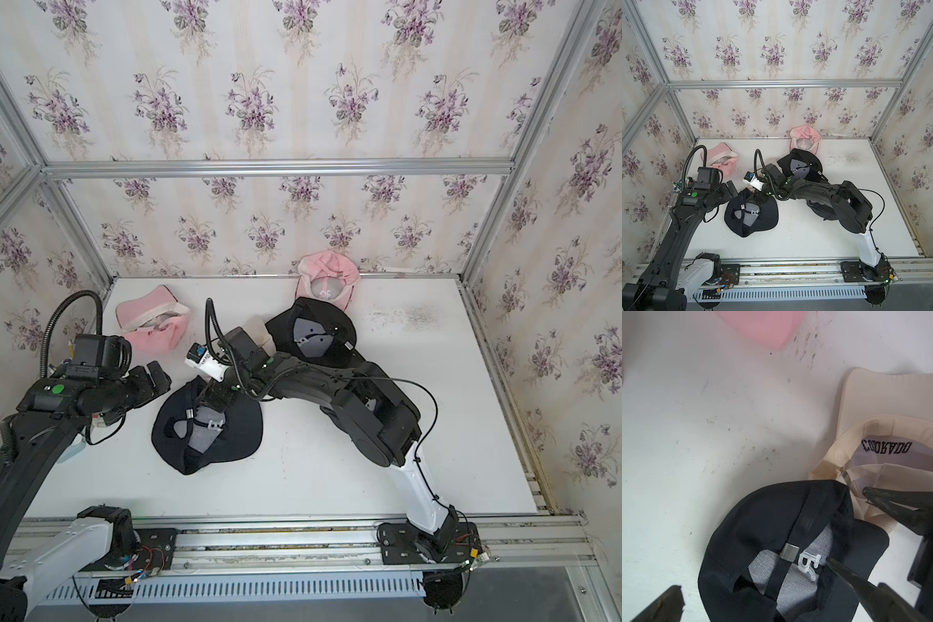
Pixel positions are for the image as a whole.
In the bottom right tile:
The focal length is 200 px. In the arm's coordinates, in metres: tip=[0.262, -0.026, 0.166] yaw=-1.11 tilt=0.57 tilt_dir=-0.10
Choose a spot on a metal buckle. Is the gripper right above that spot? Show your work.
Metal buckle: pixel (789, 553)
Going straight down, the gripper lands at: (745, 538)
Gap right in the picture ≈ 0.047 m
Gap up in the picture ≈ -0.019 m
Picture right, in the arm's axes = (cos(yaw), sin(yaw)) = (cos(-1.11), sin(-1.11)) = (0.445, -0.896)
Picture up, in the arm's axes = (-sin(yaw), cos(yaw)) = (0.896, 0.445)
Move = gap right * picture right + gap up * picture up = 0.047 * (0.445, -0.896) + (-0.019) * (0.896, 0.445) = (0.004, -0.051) m
New position = tip + move = (0.262, -0.026) + (0.004, -0.051) = (0.266, -0.077) m
Distance to move = sqrt(0.004^2 + (-0.051)^2) = 0.051 m
Lined up (within 0.02 m)? 0.051 >= 0.02, so no
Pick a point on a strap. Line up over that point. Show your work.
Strap: pixel (805, 519)
Going straight down, the gripper lands at: (745, 538)
Gap right in the picture ≈ 0.059 m
Gap up in the picture ≈ 0.017 m
Picture right, in the arm's axes = (cos(yaw), sin(yaw)) = (cos(-1.11), sin(-1.11)) = (0.445, -0.896)
Picture up, in the arm's axes = (-sin(yaw), cos(yaw)) = (0.896, 0.445)
Move = gap right * picture right + gap up * picture up = 0.059 * (0.445, -0.896) + 0.017 * (0.896, 0.445) = (0.041, -0.045) m
New position = tip + move = (0.262, -0.026) + (0.041, -0.045) = (0.303, -0.071) m
Distance to move = sqrt(0.041^2 + (-0.045)^2) = 0.061 m
Lined up before the move (within 0.02 m)? 0.061 >= 0.02, so no
